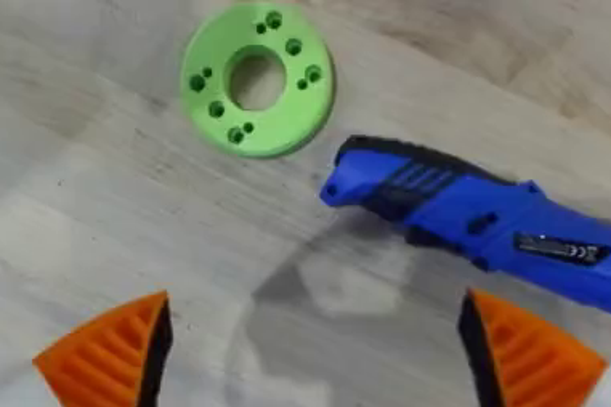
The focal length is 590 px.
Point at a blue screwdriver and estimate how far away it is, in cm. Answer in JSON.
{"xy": [505, 233], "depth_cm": 31.3}
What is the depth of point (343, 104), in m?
0.357
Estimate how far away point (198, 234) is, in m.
0.372
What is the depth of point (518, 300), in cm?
35.7
